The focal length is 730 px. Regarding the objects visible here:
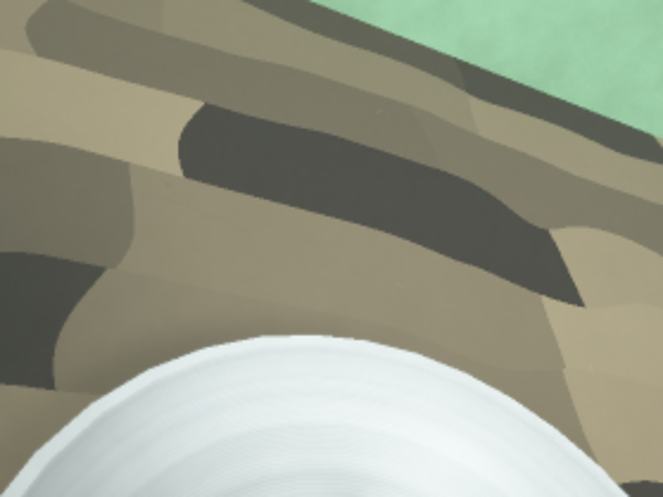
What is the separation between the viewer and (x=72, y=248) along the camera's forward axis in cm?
23.2

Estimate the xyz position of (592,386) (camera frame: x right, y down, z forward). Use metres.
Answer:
(0.106, 0.056, 0.288)

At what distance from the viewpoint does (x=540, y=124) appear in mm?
464

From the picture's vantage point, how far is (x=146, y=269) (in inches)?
9.34

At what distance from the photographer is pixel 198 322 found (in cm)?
23.0

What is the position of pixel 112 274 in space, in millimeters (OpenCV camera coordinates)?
(-67, 9, 230)

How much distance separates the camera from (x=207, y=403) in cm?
17.5

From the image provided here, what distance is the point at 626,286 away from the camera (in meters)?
0.359

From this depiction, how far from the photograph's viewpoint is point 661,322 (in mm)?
348

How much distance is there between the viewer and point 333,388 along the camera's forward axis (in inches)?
7.69
